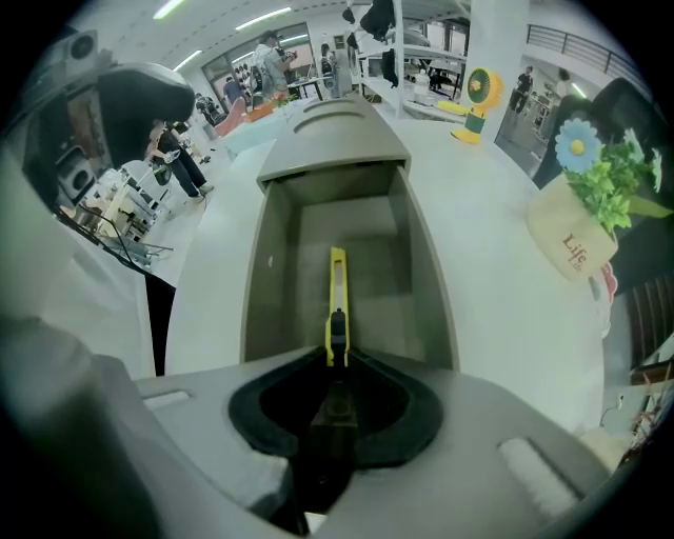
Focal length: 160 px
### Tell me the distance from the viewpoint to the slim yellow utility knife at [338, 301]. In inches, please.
4.8

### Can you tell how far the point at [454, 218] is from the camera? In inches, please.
5.7

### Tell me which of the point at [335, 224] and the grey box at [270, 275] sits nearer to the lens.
grey box at [270, 275]

